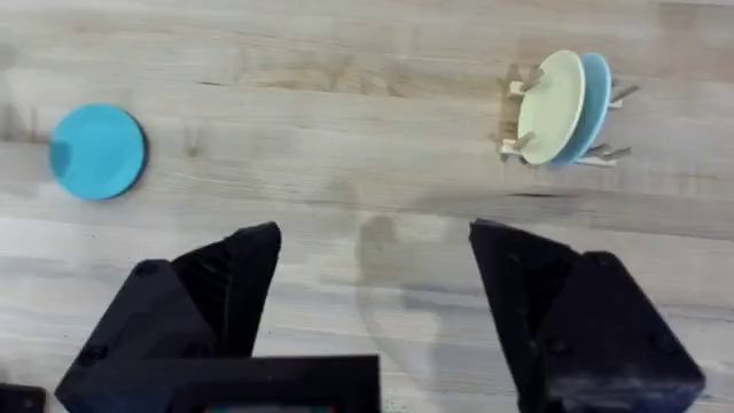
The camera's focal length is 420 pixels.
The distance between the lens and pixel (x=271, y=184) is 19.7 inches.
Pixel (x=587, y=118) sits 15.2 inches from the camera.
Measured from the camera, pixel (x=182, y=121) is 19.9 inches away.
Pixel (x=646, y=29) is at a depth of 19.5 inches.
